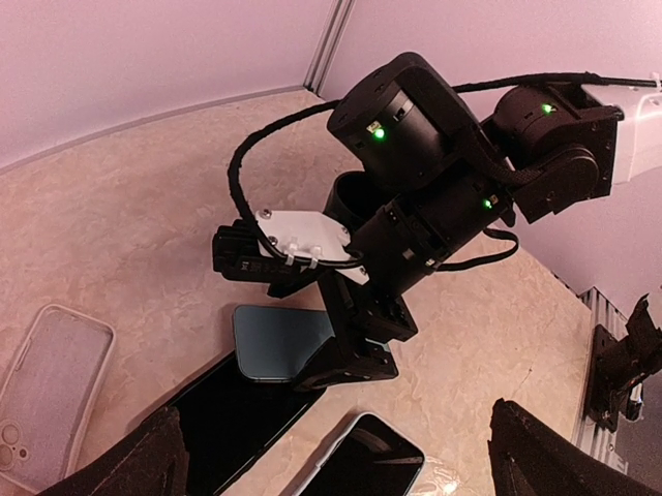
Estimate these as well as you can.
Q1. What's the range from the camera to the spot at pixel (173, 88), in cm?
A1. About 50.6 centimetres.

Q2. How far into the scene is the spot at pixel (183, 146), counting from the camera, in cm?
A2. About 45.6 centimetres.

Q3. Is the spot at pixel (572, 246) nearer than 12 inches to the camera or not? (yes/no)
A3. No.

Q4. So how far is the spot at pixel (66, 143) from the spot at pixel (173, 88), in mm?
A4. About 190 millimetres.

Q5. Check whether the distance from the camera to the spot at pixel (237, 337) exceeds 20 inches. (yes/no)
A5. No.

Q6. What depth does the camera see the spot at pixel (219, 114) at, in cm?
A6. About 54.0 centimetres.

